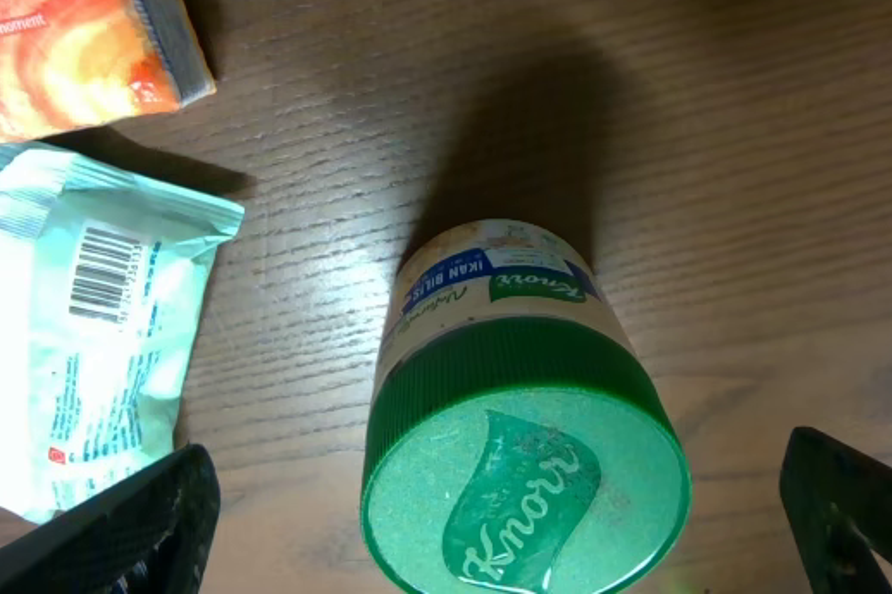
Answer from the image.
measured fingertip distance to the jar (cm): 1.5
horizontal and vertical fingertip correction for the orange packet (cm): 8.8 left, 6.8 up
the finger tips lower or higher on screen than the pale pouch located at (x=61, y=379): lower
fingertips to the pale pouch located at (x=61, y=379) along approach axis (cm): 5.2
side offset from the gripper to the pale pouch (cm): 11.5 left
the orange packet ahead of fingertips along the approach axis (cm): 5.1
